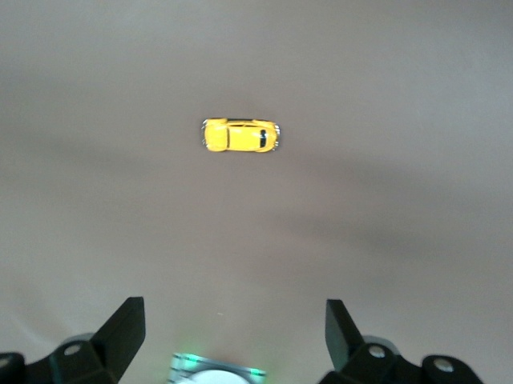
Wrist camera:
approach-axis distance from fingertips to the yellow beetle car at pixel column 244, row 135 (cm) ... 28.7
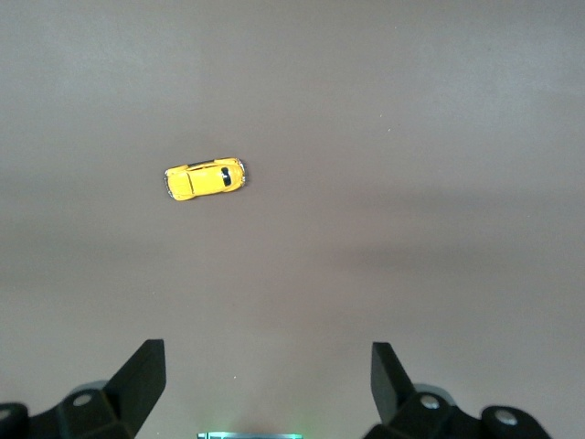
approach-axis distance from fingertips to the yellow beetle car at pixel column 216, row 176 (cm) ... 32.5
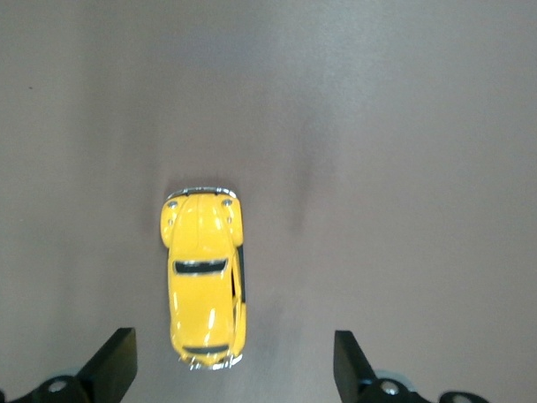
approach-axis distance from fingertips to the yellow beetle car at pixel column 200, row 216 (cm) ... 2.8
